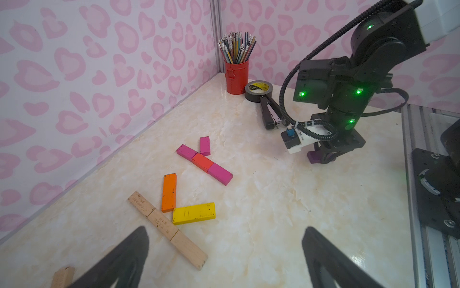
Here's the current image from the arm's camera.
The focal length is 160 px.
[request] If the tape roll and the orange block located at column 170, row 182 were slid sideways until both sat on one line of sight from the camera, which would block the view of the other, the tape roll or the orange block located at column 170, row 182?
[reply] the orange block
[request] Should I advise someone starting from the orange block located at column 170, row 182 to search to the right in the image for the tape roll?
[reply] yes
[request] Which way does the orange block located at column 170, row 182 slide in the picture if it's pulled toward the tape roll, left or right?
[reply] right
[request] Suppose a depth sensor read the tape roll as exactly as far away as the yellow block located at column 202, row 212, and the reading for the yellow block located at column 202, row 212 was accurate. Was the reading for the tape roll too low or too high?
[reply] too low
